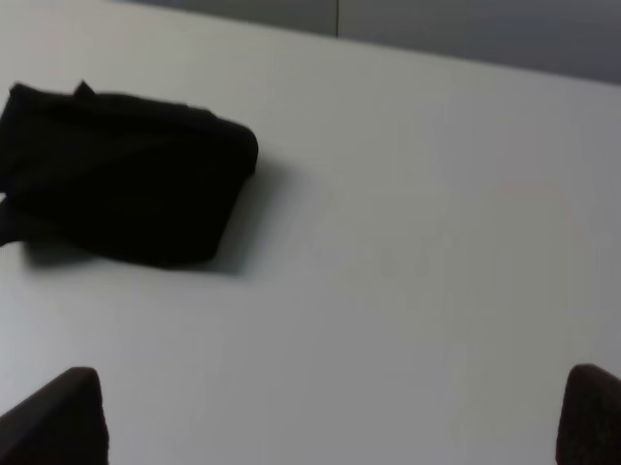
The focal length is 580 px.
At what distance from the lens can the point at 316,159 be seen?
1.685ft

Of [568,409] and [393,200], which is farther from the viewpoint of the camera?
[393,200]

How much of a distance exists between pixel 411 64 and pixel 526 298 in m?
0.28

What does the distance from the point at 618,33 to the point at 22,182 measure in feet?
2.07

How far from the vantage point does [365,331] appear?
408mm

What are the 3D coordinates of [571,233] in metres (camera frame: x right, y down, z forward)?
(0.201, -0.002, 0.452)

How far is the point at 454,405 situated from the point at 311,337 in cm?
10.3

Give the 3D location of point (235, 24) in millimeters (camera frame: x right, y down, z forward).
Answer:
(-81, -233, 647)

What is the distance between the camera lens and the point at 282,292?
1.415ft

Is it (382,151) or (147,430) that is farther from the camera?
(382,151)

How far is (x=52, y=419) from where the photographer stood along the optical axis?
9.7 centimetres

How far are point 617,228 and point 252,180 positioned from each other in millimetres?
292

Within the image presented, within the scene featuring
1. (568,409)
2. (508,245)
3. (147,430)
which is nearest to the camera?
(568,409)

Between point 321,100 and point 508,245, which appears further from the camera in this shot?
point 321,100

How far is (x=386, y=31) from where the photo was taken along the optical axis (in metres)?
0.75

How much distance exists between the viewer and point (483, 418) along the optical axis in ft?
1.21

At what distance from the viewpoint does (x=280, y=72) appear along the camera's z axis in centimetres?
59.1

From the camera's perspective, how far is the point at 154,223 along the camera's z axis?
1.513 ft

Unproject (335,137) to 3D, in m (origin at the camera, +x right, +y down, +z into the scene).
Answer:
(0.024, -0.091, 0.530)

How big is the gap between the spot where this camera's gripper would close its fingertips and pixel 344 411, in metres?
0.27

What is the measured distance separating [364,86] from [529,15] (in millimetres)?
256

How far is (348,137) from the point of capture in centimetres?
52.9

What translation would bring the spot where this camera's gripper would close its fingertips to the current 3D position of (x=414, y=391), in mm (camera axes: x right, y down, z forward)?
(64, 70, 260)

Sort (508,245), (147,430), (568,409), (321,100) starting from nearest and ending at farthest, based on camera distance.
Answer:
1. (568,409)
2. (147,430)
3. (508,245)
4. (321,100)

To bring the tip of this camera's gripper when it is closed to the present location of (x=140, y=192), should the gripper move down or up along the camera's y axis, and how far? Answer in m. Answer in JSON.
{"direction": "up", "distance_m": 0.065}

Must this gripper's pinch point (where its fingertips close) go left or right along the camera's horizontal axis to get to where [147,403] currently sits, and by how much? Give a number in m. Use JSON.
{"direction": "left", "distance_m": 0.110}
